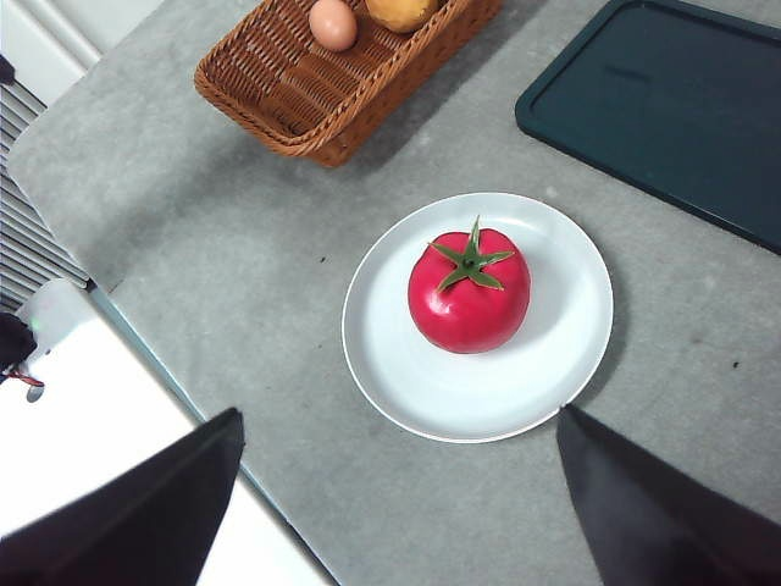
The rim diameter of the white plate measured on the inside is 17.6 cm.
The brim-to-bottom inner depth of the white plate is 1.5 cm.
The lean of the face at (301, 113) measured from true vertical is 89°.
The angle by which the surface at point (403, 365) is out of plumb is 87°.
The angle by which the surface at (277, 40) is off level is 77°.
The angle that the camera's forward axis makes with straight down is 33°.
